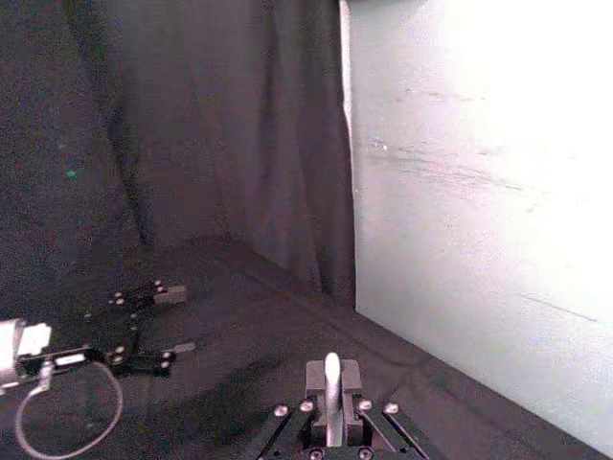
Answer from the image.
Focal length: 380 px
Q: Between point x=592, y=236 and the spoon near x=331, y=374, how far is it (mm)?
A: 590 mm
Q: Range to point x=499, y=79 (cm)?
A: 59.3 cm
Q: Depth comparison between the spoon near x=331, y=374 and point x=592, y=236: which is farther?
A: Point x=592, y=236
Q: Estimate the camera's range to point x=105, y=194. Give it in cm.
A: 73.7 cm
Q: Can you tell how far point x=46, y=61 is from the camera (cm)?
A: 61.9 cm
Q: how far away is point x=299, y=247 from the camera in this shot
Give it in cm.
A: 96.3 cm
